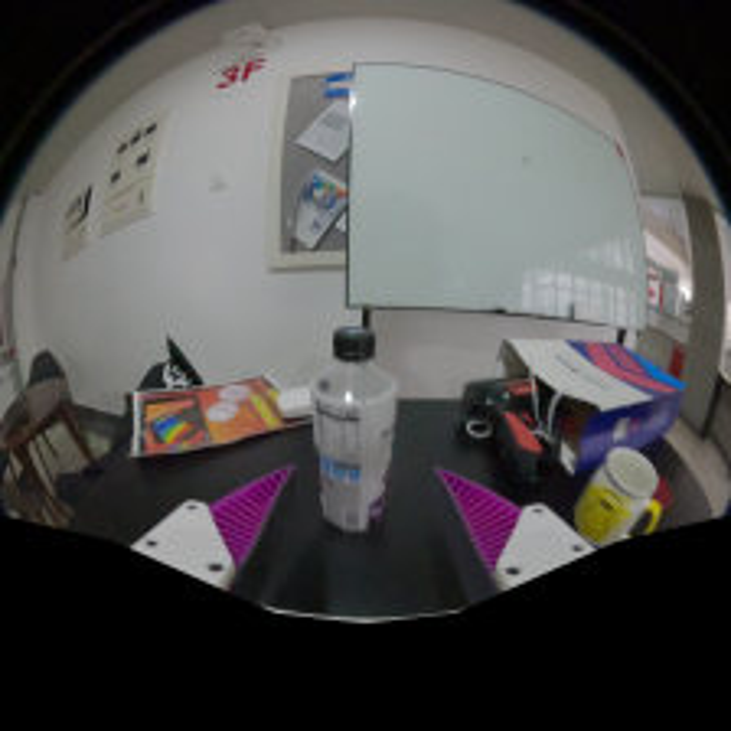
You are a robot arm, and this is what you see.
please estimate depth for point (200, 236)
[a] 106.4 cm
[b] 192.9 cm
a
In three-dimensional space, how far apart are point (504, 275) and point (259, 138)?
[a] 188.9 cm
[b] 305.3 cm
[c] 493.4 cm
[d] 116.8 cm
d
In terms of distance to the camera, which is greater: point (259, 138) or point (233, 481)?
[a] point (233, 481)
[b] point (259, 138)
b
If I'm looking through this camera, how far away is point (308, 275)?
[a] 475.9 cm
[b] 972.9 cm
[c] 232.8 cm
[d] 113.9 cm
d
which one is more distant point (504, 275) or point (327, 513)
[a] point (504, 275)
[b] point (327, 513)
a
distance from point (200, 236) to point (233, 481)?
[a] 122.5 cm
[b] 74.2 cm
a
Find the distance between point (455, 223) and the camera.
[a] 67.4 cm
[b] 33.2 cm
a
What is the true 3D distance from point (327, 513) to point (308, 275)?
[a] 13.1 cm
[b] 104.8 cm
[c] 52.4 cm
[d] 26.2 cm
b
